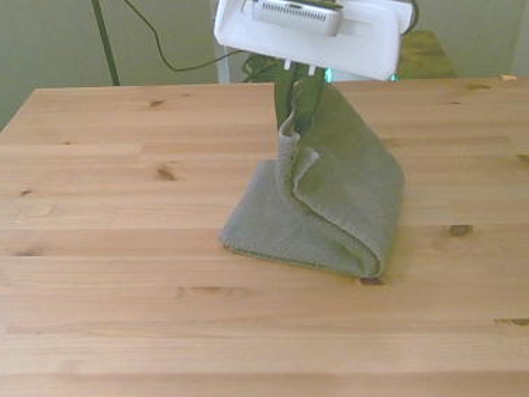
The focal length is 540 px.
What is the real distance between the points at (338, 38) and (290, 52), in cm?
5.4
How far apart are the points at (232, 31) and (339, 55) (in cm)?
12.0
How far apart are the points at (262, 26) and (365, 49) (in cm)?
11.2
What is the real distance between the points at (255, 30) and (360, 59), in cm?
11.7
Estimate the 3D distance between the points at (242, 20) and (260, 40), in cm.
2.9
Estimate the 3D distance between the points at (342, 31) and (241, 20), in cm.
11.1
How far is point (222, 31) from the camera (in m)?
0.594
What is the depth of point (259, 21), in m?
0.579
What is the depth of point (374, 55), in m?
0.553
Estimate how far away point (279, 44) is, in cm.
57.9
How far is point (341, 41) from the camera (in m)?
0.559
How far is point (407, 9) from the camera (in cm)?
54.7
